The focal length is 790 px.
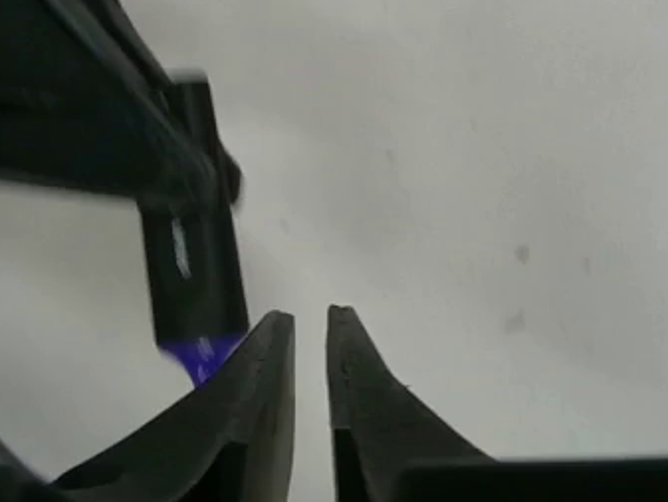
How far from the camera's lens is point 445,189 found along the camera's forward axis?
0.322 m

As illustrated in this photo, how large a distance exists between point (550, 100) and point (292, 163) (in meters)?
0.115

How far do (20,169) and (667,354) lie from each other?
22.1 cm

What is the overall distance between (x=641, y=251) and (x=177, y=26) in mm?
248

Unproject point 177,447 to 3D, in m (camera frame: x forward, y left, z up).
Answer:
(0.085, 0.017, -0.021)

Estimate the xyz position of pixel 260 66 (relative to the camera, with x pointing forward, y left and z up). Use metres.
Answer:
(0.370, 0.035, 0.088)

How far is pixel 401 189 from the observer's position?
1.081 ft

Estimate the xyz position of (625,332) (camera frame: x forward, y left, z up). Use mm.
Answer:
(285, -106, -29)

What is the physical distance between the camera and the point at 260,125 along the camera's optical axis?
1.193ft

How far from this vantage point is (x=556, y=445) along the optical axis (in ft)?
0.943

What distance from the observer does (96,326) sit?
0.381m

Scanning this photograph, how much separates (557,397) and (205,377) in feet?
0.693

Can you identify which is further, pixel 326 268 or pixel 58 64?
pixel 326 268

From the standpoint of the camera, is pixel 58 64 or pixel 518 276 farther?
pixel 518 276

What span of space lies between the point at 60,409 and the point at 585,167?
266 millimetres

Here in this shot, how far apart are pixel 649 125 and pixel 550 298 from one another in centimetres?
7.5

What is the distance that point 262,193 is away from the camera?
0.357 meters

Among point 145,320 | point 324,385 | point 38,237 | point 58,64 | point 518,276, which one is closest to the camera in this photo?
point 58,64

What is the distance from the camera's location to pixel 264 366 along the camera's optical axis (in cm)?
12.3

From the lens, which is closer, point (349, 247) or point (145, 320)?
point (349, 247)

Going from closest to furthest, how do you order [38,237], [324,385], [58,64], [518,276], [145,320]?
[58,64]
[518,276]
[324,385]
[145,320]
[38,237]

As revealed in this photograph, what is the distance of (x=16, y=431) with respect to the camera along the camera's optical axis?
388mm

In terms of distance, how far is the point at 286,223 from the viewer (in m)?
0.349
